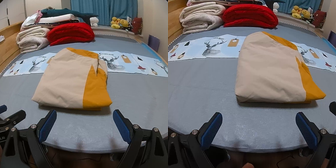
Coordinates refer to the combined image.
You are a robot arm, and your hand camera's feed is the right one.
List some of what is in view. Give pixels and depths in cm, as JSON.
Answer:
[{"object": "folded garment", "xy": [271, 74], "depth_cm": 26.9}, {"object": "printed strip", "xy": [201, 49], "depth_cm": 48.9}]

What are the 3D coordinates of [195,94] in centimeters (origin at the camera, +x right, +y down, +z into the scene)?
(-21.6, 3.8, 28.6)

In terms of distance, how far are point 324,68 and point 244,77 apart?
0.542 metres

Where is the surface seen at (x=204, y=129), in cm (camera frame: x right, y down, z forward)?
(-5.2, 4.7, 7.5)

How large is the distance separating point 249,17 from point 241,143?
3.171 feet

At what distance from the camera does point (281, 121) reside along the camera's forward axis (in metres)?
0.241

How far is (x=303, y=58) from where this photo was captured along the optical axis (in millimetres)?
477

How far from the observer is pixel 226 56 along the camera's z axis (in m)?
0.432

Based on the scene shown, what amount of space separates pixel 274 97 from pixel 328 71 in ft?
1.618

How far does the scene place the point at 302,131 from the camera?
81 mm

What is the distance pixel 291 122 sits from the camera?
23.9cm

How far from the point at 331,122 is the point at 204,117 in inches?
18.44

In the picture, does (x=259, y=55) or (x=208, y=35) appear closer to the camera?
(x=259, y=55)

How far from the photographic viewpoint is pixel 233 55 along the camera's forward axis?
438 mm

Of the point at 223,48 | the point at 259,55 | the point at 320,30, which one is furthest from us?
the point at 320,30

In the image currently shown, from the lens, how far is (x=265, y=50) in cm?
34.9

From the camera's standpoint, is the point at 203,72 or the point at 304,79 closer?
the point at 304,79

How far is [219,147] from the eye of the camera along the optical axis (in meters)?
0.195
